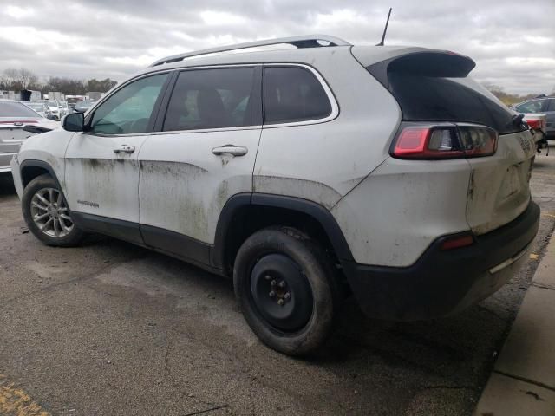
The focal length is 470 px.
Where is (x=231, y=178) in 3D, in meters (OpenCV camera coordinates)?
(-0.28, -0.18, 2.91)

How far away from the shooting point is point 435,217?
220 centimetres

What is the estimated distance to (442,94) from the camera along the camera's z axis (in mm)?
2555

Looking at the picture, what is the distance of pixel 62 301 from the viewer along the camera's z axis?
11.8 ft

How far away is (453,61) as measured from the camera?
274 centimetres

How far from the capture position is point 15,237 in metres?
5.30

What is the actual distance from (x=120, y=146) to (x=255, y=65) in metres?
1.39

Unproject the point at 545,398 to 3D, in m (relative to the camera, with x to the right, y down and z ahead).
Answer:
(1.39, 0.99, 2.45)

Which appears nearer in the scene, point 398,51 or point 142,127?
point 398,51

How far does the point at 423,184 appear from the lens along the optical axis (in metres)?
2.19

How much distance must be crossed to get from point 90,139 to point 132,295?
56.6 inches

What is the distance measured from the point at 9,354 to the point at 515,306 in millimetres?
3452

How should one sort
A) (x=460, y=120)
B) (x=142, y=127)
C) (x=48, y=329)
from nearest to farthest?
(x=460, y=120) → (x=48, y=329) → (x=142, y=127)

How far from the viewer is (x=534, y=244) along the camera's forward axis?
4.88m

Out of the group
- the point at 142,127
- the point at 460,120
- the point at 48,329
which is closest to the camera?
the point at 460,120

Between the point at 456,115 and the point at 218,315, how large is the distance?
208cm

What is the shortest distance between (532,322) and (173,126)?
9.46 feet

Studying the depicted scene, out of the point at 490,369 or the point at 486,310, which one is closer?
the point at 490,369

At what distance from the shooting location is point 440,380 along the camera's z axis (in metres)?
2.64

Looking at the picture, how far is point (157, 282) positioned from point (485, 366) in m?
2.56

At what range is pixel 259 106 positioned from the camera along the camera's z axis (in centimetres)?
295

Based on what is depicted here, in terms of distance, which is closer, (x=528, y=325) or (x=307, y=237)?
(x=307, y=237)

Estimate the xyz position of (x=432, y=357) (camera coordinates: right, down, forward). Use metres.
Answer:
(0.94, 0.91, 2.86)
